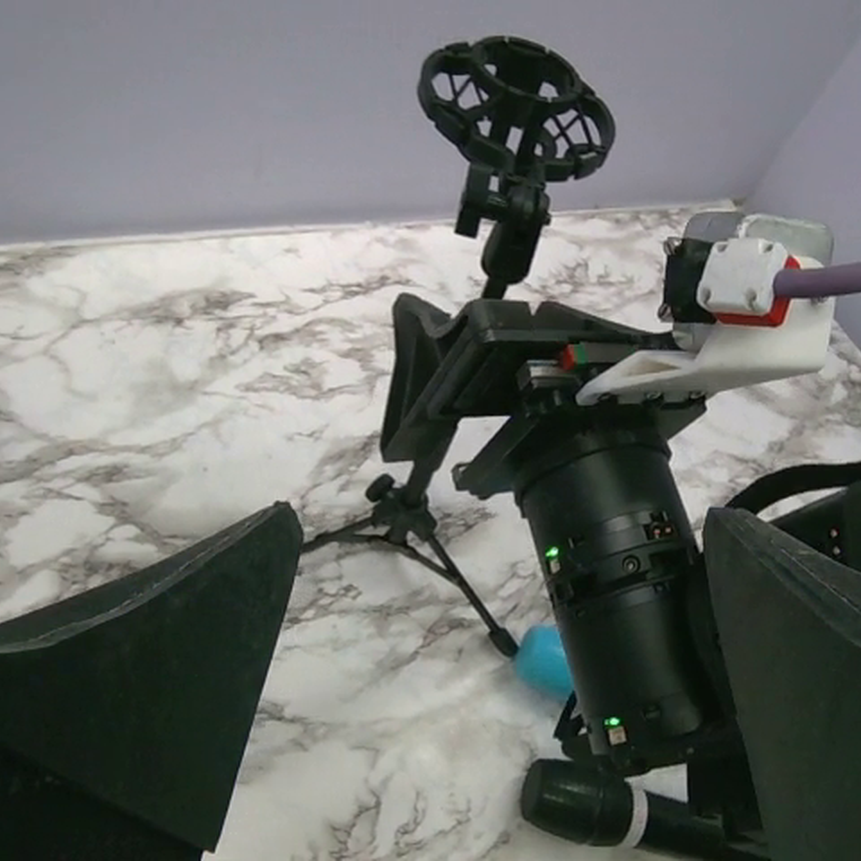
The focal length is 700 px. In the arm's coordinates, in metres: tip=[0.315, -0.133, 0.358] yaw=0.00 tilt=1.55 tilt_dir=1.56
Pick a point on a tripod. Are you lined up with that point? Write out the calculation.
Tripod: pixel (513, 106)
Where the gripper would land if it went straight down: (335, 821)
Offset right in the picture: about 0.003 m
Offset up in the picture: about 0.223 m
Picture right, in the arm's axes = (cos(yaw), sin(yaw)) = (cos(0.00), sin(0.00)) = (1.000, 0.000)
Picture up, in the arm's axes = (-sin(yaw), cos(yaw)) = (0.000, 1.000)
Move = offset right * picture right + offset up * picture up = 0.003 * (1.000, 0.000) + 0.223 * (0.000, 1.000) = (0.003, 0.223) m
Goal = tip + move = (0.315, -0.133) + (0.003, 0.223) = (0.318, 0.090) m
Distance to move = sqrt(0.003^2 + 0.223^2) = 0.223 m
Lined up (within 0.02 m)? 0.223 >= 0.02, so no
